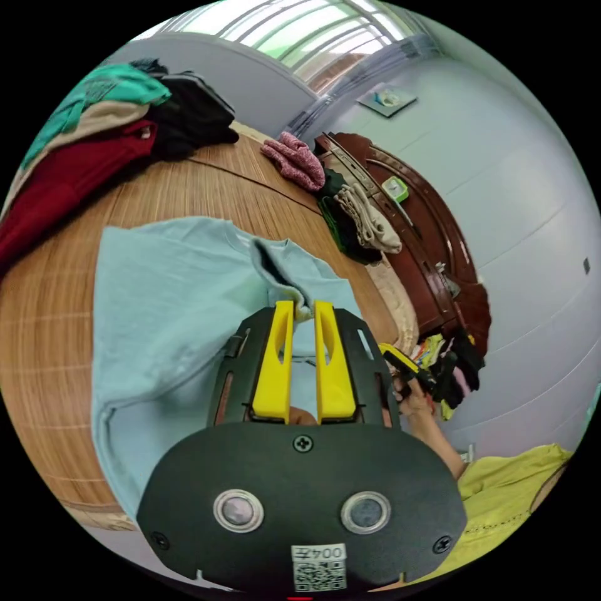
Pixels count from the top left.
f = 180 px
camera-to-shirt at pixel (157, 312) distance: 9.1 in
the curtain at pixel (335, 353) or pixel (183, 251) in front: no curtain in view
